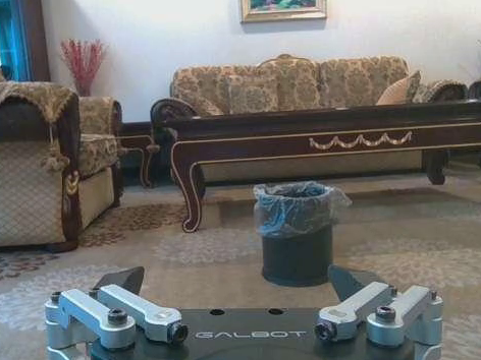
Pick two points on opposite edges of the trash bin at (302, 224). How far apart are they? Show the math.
Physical span ≈ 33.6 cm
Opposite edges: (301, 182), (305, 285)
Apparent span = sqrt((305 - 301)^2 + (285 - 182)^2) = 103 px
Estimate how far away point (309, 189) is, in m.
1.322
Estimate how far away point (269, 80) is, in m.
3.420
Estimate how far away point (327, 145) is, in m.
1.778
